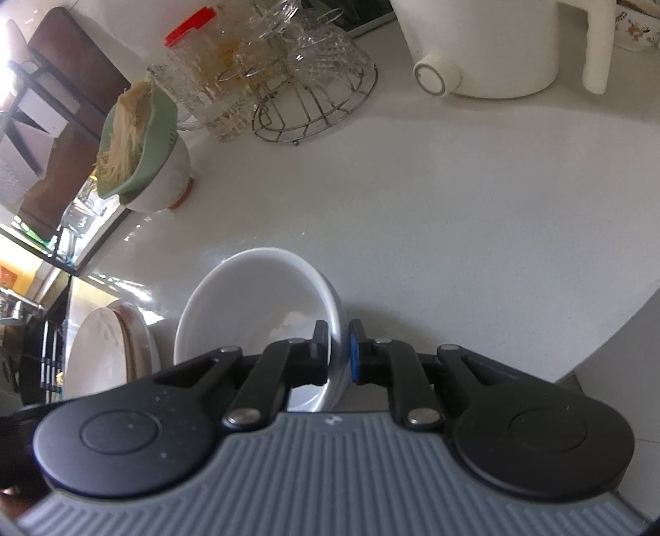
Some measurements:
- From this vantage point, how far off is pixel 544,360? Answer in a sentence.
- That's 139 mm.
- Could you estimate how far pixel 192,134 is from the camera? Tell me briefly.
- About 451 mm from the camera.
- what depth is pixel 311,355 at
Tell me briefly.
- Estimated at 100 mm.
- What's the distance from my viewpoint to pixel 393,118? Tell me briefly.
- Close to 268 mm.
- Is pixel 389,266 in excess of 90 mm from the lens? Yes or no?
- yes
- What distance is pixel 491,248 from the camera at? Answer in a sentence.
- It's roughly 182 mm from the lens.
